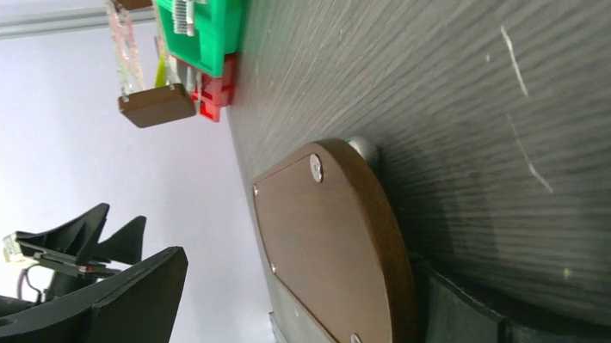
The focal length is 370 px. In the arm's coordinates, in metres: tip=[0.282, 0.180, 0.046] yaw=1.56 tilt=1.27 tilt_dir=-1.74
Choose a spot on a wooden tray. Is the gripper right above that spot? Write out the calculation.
Wooden tray: pixel (330, 231)
Spot straight below the gripper: (324, 247)
Error right in the image ≈ 0.003 m
Error up in the image ≈ 0.012 m
Image right, in the arm's axes = (cos(yaw), sin(yaw)) = (cos(1.56), sin(1.56)) = (0.011, 1.000)
Image up, in the arm's axes = (-sin(yaw), cos(yaw)) = (-1.000, 0.011)
Move = error right × image right + error up × image up = 0.003 × (0.011, 1.000) + 0.012 × (-1.000, 0.011) = (-0.012, 0.003) m
Goal = tip + move = (0.282, 0.180) + (-0.012, 0.003) = (0.270, 0.183) m
Length of the move = √((-0.012)² + 0.003²) = 0.012 m
Lined up (within 0.02 m)? 0.012 < 0.02, so yes
